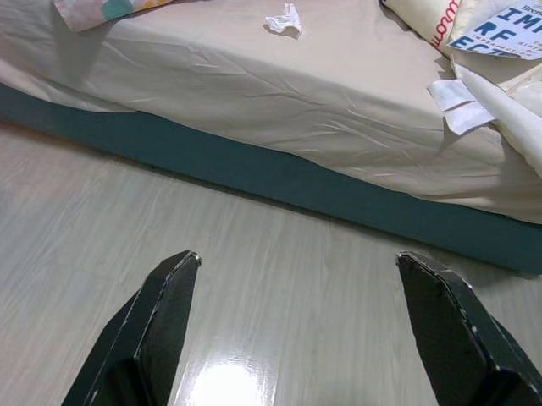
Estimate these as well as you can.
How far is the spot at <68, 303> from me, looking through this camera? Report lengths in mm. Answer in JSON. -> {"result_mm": 710}
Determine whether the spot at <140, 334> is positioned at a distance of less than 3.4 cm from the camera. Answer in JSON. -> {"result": false}
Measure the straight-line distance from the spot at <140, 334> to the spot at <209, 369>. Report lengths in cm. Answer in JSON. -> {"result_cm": 70.1}
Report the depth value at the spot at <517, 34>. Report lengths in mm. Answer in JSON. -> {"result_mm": 644}
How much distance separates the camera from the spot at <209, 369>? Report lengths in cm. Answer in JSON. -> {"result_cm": 69.4}
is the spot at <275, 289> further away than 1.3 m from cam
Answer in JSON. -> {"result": false}
